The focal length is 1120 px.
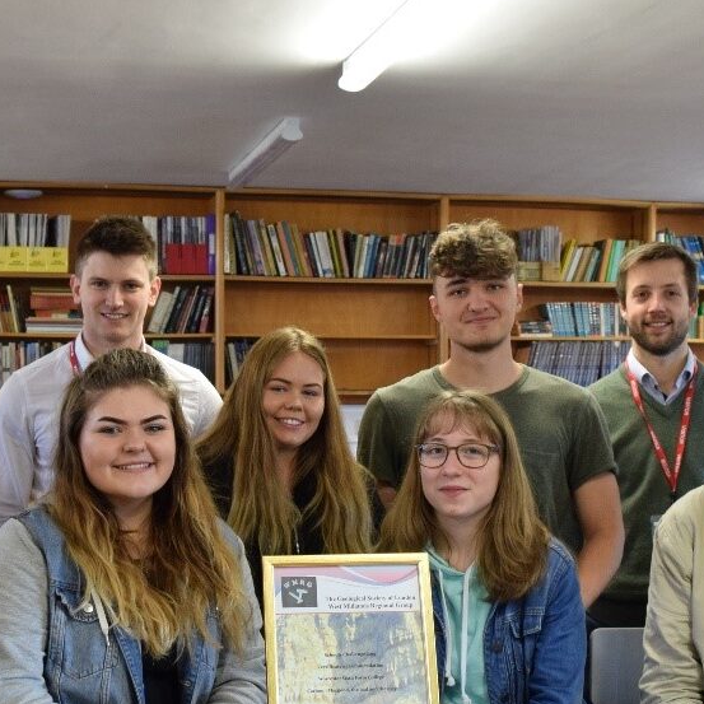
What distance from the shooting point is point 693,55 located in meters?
4.50

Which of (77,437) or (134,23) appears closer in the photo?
(77,437)

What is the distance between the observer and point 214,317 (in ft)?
23.5

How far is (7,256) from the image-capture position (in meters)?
6.88

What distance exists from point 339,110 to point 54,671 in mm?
3954

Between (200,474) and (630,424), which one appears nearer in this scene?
(200,474)

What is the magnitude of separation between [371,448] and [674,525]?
85 cm

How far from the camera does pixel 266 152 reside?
5.95 metres

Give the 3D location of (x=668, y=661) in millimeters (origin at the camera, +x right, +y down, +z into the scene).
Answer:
(615, 600, 2144)

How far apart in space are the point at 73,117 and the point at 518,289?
319 cm

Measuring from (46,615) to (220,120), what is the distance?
13.1ft

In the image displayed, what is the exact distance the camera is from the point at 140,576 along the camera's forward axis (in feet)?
6.26

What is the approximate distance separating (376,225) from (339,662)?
6.26 m

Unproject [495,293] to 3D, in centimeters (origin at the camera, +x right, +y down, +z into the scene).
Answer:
(35, -14, 279)

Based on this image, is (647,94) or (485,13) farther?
(647,94)

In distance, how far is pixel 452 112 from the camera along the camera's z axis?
17.6 ft

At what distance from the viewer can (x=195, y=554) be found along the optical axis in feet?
6.51

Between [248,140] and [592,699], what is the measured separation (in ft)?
13.5

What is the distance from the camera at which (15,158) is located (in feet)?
20.5

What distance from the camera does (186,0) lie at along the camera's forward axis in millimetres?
3872

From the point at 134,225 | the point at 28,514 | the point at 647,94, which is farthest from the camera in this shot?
the point at 647,94

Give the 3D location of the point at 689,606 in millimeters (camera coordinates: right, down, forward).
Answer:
(660, 498, 2172)

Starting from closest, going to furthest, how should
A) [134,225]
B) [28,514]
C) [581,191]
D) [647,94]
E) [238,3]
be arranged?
[28,514]
[134,225]
[238,3]
[647,94]
[581,191]
